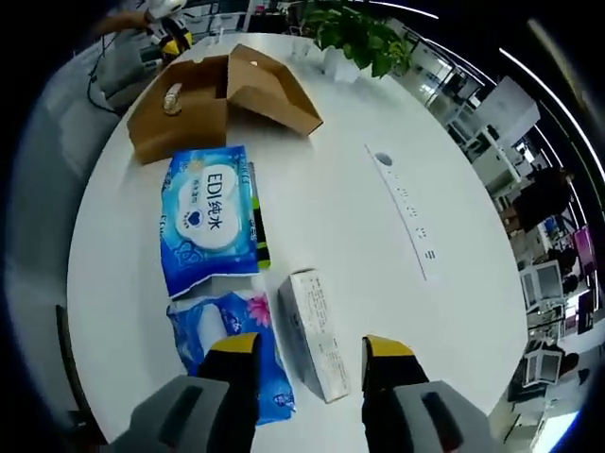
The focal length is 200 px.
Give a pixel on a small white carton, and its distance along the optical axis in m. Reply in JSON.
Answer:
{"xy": [315, 333], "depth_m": 0.147}

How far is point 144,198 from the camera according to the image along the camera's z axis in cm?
20.4

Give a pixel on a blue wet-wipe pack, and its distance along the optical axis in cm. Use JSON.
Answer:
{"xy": [210, 219], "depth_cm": 18.8}

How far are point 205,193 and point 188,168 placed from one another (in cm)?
5.3

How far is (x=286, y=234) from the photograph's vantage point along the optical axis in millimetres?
244

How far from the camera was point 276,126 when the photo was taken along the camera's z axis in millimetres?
322

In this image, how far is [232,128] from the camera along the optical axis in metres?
0.294

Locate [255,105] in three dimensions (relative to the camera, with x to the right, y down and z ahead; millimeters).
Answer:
(-75, -189, 219)

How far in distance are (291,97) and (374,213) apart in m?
0.302

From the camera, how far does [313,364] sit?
138 mm

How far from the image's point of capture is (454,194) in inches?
16.60

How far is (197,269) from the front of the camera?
0.166m

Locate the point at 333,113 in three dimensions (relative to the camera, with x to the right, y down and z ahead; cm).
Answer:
(5.3, -30.3, 39.5)

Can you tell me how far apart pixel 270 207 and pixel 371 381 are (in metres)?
0.228

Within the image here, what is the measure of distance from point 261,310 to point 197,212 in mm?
123

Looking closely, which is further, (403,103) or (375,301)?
(403,103)

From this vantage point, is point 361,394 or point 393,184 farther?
point 393,184

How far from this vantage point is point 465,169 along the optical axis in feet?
1.799

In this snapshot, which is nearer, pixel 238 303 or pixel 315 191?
pixel 238 303
